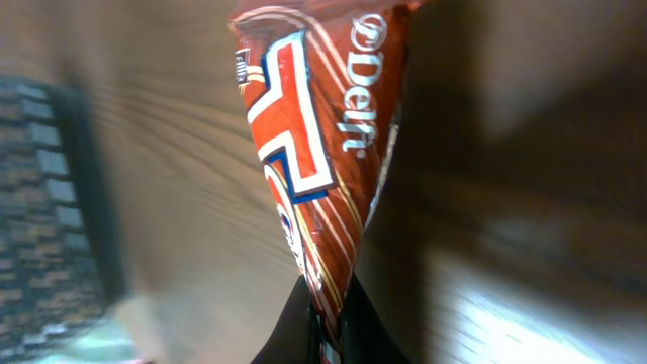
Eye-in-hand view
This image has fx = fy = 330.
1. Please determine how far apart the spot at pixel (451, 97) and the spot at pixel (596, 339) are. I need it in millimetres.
My estimate is 63 millimetres.
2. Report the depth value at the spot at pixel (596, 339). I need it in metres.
The spot at pixel (596, 339) sits about 0.072 metres away.
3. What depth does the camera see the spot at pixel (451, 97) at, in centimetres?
8.2 centimetres from the camera.
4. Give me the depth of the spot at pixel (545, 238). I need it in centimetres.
It's about 7.4 centimetres away.
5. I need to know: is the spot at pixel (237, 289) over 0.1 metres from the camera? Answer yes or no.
Yes
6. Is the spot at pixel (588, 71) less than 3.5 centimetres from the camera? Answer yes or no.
No
